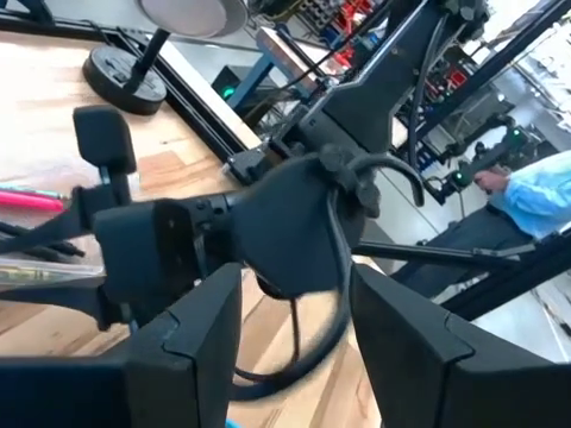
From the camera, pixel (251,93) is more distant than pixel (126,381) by 1707 mm.
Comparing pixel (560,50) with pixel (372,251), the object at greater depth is pixel (560,50).
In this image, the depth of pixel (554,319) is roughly 3857 mm.
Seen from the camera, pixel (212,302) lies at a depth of 79 mm.
